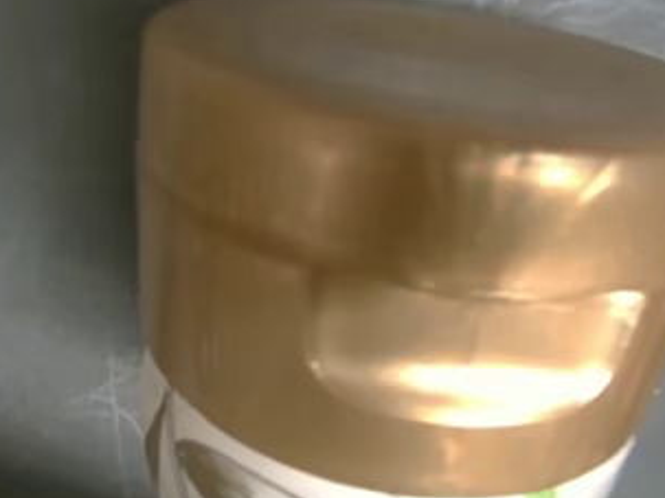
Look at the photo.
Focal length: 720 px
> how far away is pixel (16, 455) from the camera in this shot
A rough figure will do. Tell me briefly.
Looking through the camera, pixel (16, 455) is about 11 centimeters away.
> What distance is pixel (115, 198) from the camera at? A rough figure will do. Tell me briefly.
The camera is separated from pixel (115, 198) by 9 centimeters.
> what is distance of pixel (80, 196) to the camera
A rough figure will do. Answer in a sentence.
The estimated depth of pixel (80, 196) from the camera is 9 centimeters.
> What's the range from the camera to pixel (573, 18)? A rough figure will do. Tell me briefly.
The image puts pixel (573, 18) at a depth of 9 centimeters.
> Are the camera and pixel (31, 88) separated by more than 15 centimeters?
No
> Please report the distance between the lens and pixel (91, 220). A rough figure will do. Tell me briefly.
In camera coordinates, pixel (91, 220) has a depth of 9 centimeters.
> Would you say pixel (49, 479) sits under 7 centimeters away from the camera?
No
